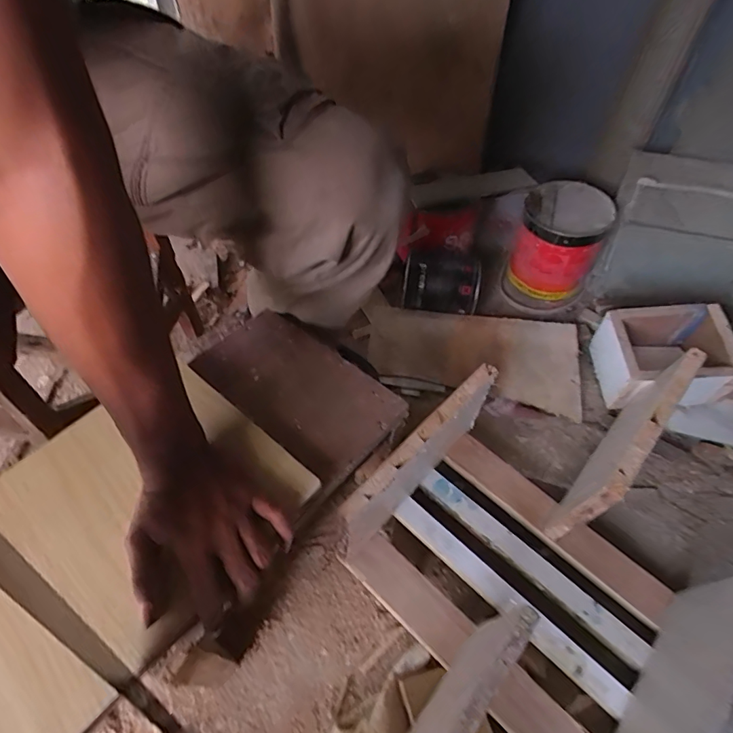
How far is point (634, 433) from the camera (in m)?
0.58
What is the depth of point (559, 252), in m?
0.79
